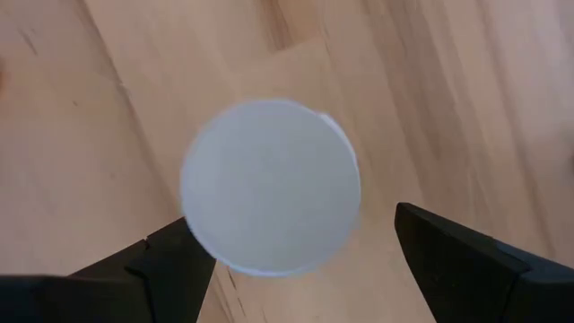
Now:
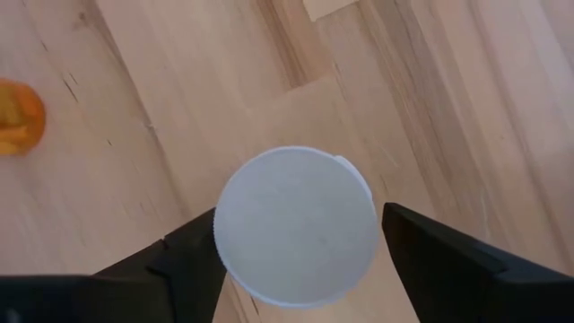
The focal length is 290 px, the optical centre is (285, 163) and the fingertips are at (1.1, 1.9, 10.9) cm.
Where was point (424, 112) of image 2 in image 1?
[416, 84]
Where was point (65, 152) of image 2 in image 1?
[27, 113]
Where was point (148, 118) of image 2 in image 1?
[118, 78]
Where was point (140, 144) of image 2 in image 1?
[110, 106]
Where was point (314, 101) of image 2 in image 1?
[300, 66]
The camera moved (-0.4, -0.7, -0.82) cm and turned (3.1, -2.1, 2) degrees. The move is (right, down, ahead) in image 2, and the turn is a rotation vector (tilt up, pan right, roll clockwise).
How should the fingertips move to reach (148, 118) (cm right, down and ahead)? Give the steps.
In image 1: (118, 78)
Lens distortion: small
With the camera's turn undone = (118, 78) rotated by (-3.1, 2.1, -2) degrees = (132, 102)
Disparity in x = 132 - 148 = -16 px
Pixels from centre = 132 - 285 = -153 px
Depth = (focal length · move right - pixels from centre · move ahead) / disparity = (290 · (-0.4) - (-153) · (-0.82)) / (-16) = (-116 - 125.46) / (-16) = -241.46 / (-16) = 15.1 cm
Right of the camera = (x - centre x) · depth / focal length = (148 - 285) · 15.1 / 290 = -7.1 cm
Down from the camera = (y - centre y) · depth / focal length = (118 - 163) · 15.1 / 290 = -2.3 cm
Offset = (right, down, depth) - fingertips = (-7.1, -2.3, 15.1) - (1.1, 1.9, 10.9) = (-8.2, -4.2, 4.2) cm
Is that point where the fingertips would close? no
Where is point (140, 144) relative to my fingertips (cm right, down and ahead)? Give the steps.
In image 1: (110, 106)
Lens distortion: small
With the camera's turn undone = (110, 106) rotated by (-3.1, 2.1, -2) degrees = (124, 129)
Disparity in x = 124 - 140 = -16 px
Pixels from centre = 124 - 285 = -161 px
Depth = (focal length · move right - pixels from centre · move ahead) / disparity = (290 · (-0.4) - (-161) · (-0.82)) / (-16) = (-116 - 132.02) / (-16) = -248.02 / (-16) = 15.5 cm
Right of the camera = (x - centre x) · depth / focal length = (140 - 285) · 15.5 / 290 = -7.8 cm
Down from the camera = (y - centre y) · depth / focal length = (144 - 163) · 15.5 / 290 = -1.0 cm
Offset = (right, down, depth) - fingertips = (-7.8, -1.0, 15.5) - (1.1, 1.9, 10.9) = (-8.9, -2.9, 4.6) cm
Is that point where the fingertips would close? no
